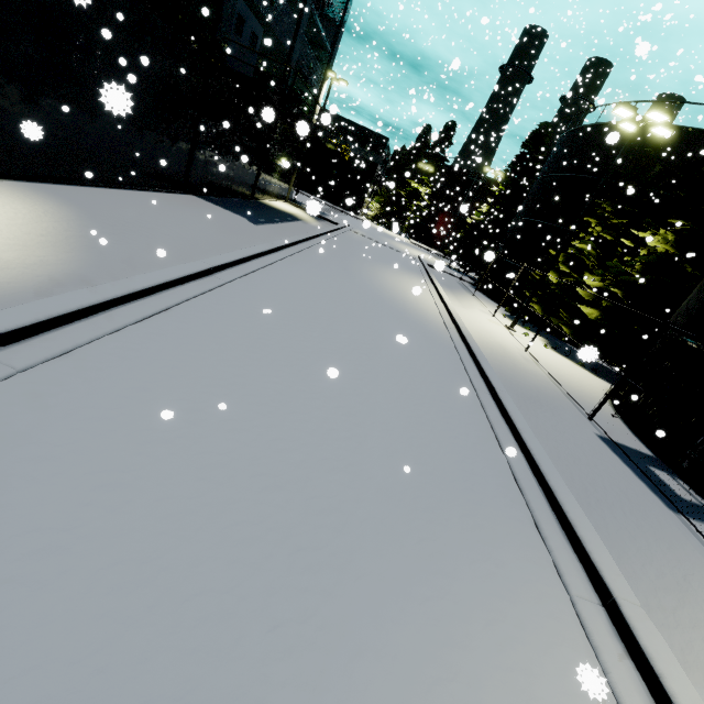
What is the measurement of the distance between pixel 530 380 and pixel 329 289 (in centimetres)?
727

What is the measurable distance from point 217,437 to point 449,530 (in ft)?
9.63

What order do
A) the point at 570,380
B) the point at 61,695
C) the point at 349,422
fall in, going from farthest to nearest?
the point at 570,380 > the point at 349,422 > the point at 61,695

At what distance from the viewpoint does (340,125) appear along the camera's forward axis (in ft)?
160

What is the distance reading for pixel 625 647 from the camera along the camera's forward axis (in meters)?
3.64

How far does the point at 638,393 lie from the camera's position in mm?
11305

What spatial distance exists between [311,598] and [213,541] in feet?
3.11

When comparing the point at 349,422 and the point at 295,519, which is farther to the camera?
the point at 349,422

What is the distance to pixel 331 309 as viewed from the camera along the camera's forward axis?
9781 millimetres

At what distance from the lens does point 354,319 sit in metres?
9.84

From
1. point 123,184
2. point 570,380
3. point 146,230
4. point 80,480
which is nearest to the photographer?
point 80,480

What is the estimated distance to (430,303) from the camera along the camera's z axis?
54.0 ft

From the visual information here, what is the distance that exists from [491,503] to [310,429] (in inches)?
108

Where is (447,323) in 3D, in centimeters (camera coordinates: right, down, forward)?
(368, -109, 1362)

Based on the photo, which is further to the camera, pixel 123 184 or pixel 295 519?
pixel 123 184

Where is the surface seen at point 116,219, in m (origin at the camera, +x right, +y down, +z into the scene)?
(-6.07, -3.41, 9.06)

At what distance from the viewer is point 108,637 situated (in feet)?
7.30

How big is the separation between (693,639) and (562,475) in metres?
2.83

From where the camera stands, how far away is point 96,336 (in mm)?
4656

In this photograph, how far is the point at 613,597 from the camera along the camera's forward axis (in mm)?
3957

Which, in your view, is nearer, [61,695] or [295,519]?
[61,695]

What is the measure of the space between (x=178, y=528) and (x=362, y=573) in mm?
1696

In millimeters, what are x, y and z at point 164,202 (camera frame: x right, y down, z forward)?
(-6644, -5280, 12469)
